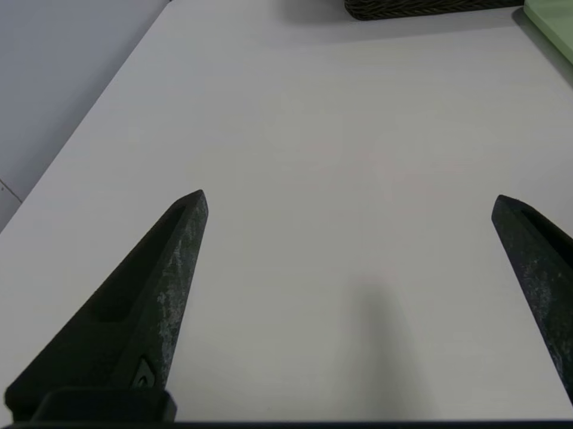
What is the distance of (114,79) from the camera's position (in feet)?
1.351

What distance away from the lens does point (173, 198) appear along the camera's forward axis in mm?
268

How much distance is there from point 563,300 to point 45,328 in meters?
0.236

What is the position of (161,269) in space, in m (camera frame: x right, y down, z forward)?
(-0.028, 0.012, 0.089)

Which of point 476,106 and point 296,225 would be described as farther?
point 476,106

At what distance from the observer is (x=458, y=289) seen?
185 mm

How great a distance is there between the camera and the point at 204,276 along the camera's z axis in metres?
0.219

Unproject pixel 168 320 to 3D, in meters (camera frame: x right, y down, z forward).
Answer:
(-0.027, 0.024, 0.090)

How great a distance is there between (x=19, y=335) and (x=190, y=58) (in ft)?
1.024

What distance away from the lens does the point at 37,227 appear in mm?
272

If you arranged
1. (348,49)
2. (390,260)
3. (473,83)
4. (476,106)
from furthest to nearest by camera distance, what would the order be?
(348,49), (473,83), (476,106), (390,260)

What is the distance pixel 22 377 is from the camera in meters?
0.066

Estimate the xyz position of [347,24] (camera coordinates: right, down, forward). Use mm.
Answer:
(68, -212, 423)

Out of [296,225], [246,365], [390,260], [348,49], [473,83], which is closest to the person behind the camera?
[246,365]

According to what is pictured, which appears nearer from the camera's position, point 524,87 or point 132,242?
point 132,242

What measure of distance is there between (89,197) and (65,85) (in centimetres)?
14.9

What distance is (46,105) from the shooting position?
1.132 ft

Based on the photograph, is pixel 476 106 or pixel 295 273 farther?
pixel 476 106

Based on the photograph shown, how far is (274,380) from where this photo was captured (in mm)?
172

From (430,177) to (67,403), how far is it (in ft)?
0.745

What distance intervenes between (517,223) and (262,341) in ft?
0.416

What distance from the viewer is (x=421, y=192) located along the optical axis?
234 millimetres

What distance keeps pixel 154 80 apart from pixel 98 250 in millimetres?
220
